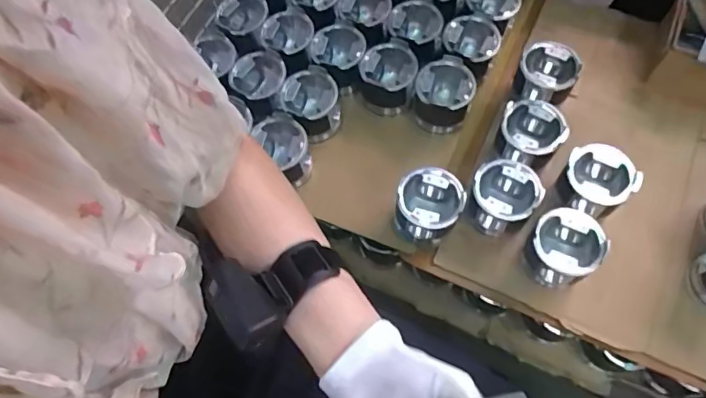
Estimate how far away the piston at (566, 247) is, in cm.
77.2
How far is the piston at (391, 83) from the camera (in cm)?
91.1
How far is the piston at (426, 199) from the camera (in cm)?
80.2
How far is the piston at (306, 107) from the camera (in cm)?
89.6
